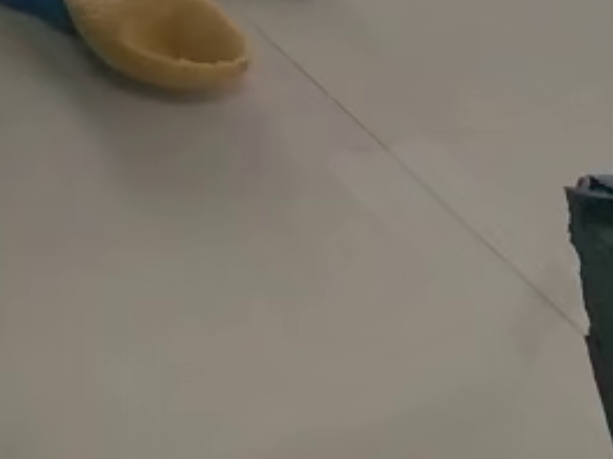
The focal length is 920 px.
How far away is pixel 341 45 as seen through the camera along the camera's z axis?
42.0cm

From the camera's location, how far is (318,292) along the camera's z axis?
0.295m

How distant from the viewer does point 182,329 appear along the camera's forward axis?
262 millimetres

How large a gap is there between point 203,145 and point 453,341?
0.350 ft

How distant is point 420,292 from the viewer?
1.028 feet

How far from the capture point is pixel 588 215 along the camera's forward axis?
103 mm

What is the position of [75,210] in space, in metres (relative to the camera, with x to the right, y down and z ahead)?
(-0.071, -0.006, 0.280)

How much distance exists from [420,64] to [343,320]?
0.183 meters

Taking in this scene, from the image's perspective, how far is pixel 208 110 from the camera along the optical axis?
345mm

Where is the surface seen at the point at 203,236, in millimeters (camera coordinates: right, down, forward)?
(-33, 2, 294)

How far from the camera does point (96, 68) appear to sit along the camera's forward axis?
338 millimetres

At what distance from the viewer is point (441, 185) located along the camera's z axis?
0.364 m

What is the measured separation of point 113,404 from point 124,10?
0.156m

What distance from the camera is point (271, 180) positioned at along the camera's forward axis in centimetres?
32.8

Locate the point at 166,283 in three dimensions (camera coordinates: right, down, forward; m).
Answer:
(-0.042, 0.016, 0.273)
